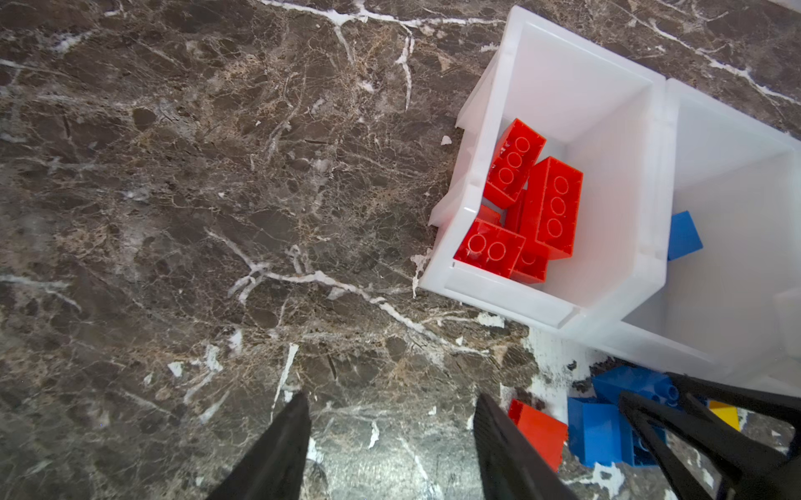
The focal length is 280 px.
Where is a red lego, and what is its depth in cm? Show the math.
Location: (521, 144)
Edges: (491, 201), (529, 127)
Size in pixels = √((529 - 491)² + (201 - 127)²) = 83 px
Real size ≈ 7.0 cm
Depth = focal length · real size / size in pixels = 280 · 7.0 / 83 = 23.6 cm
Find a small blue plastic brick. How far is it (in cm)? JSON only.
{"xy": [593, 419], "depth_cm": 21.3}
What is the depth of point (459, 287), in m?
0.190
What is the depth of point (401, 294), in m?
0.222
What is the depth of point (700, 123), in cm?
20.9
